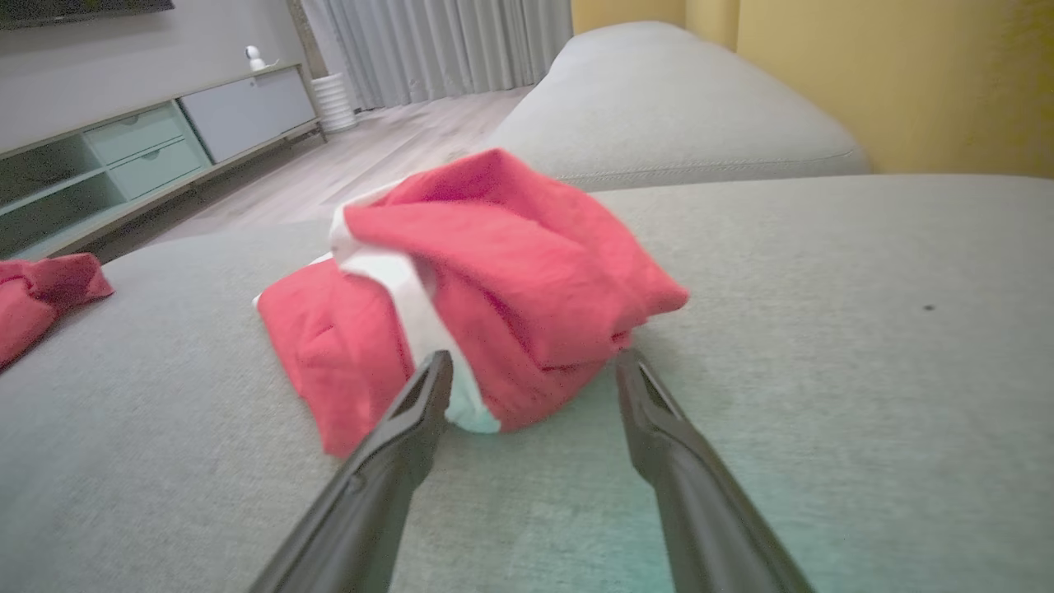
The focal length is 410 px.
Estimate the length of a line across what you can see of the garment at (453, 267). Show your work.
Real size ≈ 11.4 cm
Endpoints: (407, 177), (532, 423)
Size in pixels = √((532 − 407)² + (423 − 177)²) = 276 px
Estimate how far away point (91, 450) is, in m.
0.20
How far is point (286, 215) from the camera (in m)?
1.67
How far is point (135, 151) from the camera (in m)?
1.66
